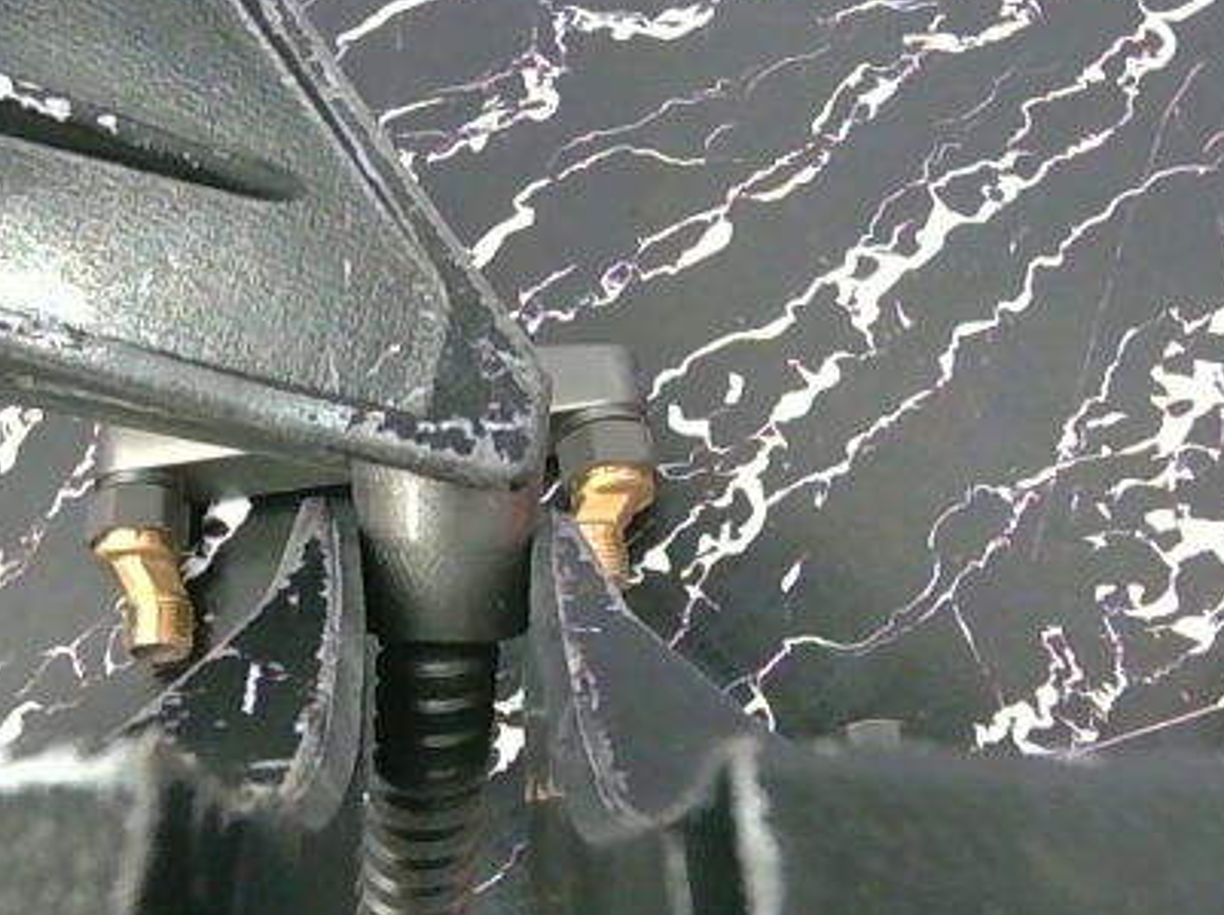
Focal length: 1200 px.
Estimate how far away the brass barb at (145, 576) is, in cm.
35.9
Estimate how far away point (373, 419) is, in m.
0.115
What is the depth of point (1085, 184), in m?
0.420
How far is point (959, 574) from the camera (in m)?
0.343
